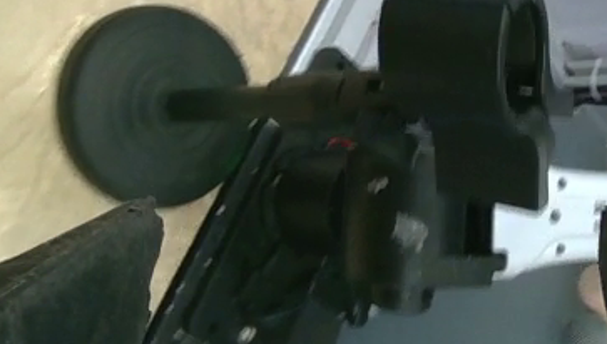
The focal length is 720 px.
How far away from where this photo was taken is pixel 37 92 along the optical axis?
36.7 centimetres

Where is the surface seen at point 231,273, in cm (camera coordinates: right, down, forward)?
(-3.9, 5.6, 42.7)

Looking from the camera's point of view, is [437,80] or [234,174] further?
[234,174]

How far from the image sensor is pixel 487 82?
19.8 cm

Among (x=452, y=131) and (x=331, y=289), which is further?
(x=331, y=289)

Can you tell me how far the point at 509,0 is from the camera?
19.1cm

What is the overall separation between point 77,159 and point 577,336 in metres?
0.50

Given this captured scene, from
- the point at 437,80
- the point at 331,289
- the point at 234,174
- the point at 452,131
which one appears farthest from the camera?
the point at 331,289

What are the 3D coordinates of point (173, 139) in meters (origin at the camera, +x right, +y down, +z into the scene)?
(-0.067, -0.018, 0.395)

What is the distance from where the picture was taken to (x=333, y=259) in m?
0.47

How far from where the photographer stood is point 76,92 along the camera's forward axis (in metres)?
0.36

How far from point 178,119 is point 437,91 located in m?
0.21

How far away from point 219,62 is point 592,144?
454mm

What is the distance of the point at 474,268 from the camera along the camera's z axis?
0.34 metres

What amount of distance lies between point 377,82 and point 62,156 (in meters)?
0.18

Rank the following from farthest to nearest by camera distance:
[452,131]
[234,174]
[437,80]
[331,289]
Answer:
[331,289]
[234,174]
[452,131]
[437,80]

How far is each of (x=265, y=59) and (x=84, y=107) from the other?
0.403ft

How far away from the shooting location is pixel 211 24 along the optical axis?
41.0 centimetres

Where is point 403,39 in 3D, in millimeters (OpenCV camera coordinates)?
(30, -39, 208)

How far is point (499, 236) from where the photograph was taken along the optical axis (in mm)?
346

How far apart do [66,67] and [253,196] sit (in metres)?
0.13

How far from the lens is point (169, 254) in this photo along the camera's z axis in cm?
41.7
